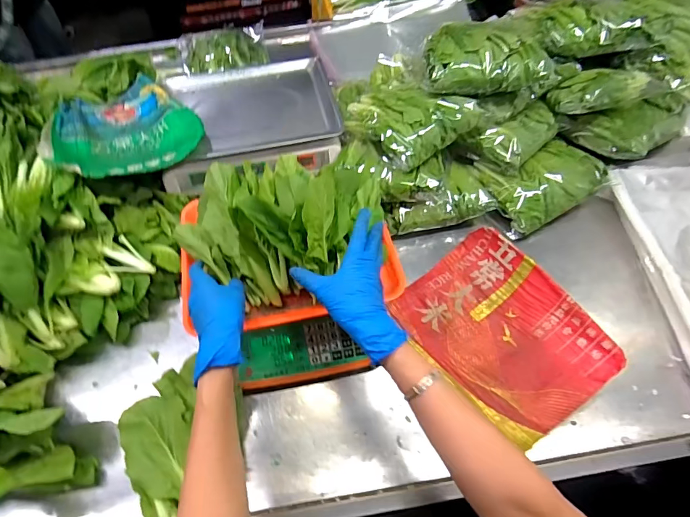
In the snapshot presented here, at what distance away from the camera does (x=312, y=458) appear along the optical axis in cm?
56.7

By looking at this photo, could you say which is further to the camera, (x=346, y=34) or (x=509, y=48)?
(x=346, y=34)

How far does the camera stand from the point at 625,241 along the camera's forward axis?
76.2cm

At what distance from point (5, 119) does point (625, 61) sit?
3.618 ft

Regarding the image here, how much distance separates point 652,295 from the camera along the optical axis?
0.697m

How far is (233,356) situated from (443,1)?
3.878ft

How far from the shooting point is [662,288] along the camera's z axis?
0.687 m

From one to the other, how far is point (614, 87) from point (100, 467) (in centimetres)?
105.1

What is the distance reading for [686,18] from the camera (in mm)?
830

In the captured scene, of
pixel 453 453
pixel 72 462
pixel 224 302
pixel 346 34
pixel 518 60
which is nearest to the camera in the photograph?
pixel 453 453

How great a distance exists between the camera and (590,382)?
0.590 meters

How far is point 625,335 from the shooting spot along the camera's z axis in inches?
26.60

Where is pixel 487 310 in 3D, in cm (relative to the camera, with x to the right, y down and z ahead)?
(22.6, 8.4, 67.6)

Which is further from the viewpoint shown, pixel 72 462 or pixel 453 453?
pixel 72 462

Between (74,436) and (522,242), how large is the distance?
0.818m

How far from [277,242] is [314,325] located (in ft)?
0.486

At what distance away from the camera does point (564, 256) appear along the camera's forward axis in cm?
76.6

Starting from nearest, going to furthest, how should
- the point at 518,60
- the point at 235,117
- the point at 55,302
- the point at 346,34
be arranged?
the point at 55,302 < the point at 518,60 < the point at 235,117 < the point at 346,34

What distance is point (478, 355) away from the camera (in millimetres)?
637

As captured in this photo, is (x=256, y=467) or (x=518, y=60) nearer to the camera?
(x=256, y=467)

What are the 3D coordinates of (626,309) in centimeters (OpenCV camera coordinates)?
(45.5, 8.3, 70.4)

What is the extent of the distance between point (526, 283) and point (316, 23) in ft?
2.918

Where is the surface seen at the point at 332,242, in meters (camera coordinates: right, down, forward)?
(-0.018, -0.020, 0.537)
